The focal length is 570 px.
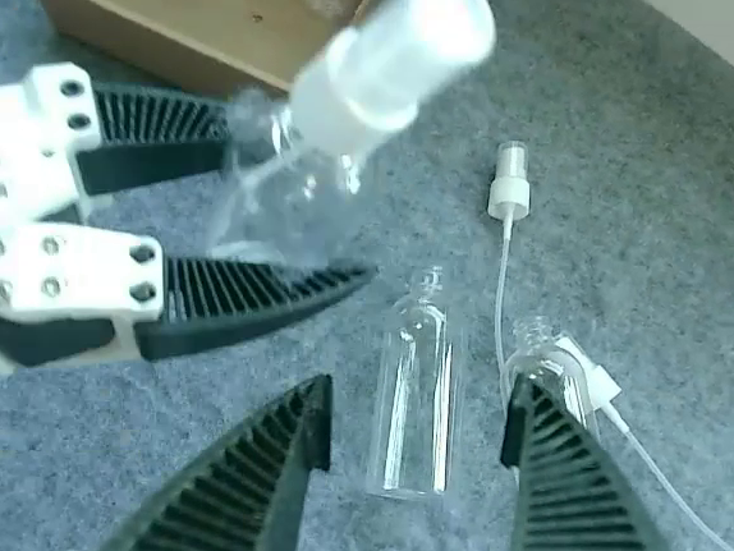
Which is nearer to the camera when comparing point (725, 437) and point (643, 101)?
point (725, 437)

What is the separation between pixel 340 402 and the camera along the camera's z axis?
0.28m

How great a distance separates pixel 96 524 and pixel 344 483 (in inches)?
4.22

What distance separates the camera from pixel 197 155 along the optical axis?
0.562 ft

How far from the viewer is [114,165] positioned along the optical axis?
0.506 feet

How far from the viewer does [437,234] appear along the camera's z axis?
0.32 m

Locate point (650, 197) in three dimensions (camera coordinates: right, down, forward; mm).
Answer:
(176, -48, 356)

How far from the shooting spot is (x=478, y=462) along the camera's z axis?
0.922 ft

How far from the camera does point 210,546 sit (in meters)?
0.08

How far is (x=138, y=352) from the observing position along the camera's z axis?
0.14 meters

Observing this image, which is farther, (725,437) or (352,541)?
(725,437)

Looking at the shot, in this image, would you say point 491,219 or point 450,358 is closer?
point 450,358

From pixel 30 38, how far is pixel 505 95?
0.28 m

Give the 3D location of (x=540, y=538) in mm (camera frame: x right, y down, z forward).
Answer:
(25, 38, 81)

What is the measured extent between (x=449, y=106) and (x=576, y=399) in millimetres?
189

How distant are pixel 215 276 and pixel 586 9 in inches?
14.70

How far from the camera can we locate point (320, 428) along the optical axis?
0.387 ft

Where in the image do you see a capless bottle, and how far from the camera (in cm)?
(416,389), 29.0 cm
